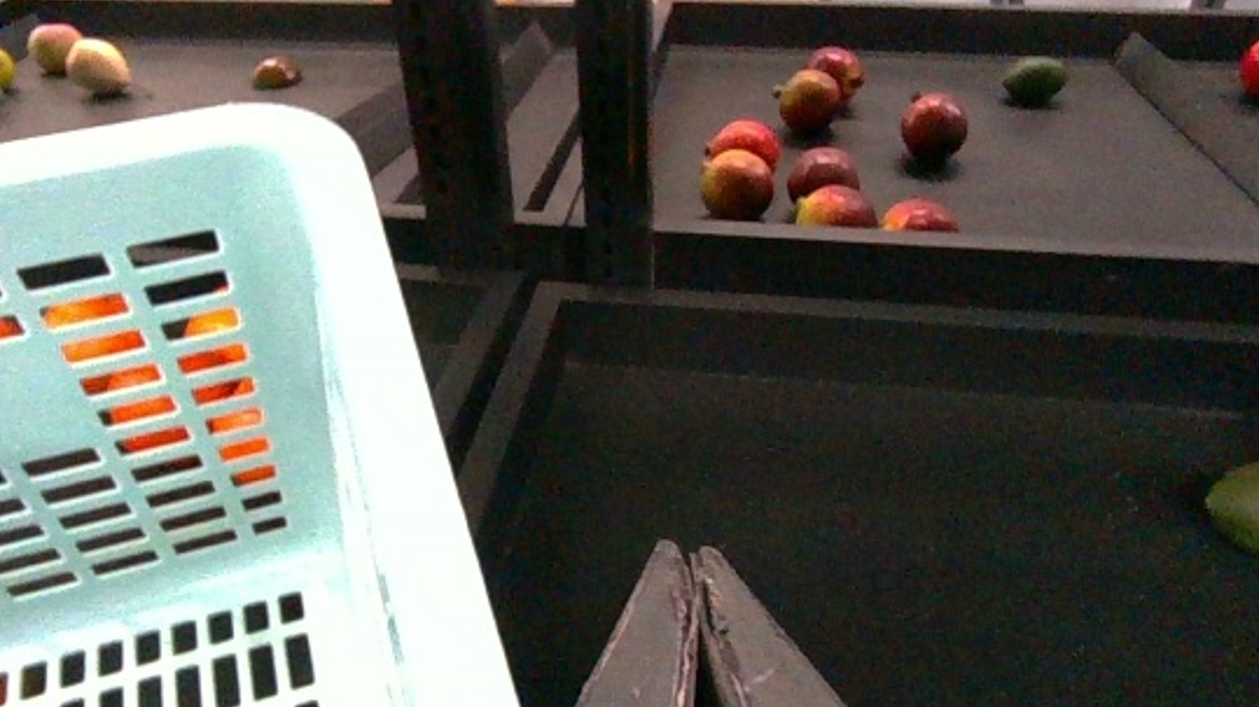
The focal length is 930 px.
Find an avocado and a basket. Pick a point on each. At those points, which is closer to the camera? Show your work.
Avocado: at (1035, 78), depth ≈ 117.8 cm
Basket: at (183, 673), depth ≈ 34.9 cm
Compare the depths: 34.9 < 117.8
Answer: basket
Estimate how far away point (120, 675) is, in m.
0.342
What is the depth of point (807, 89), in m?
1.115
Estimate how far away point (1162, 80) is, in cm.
119.5
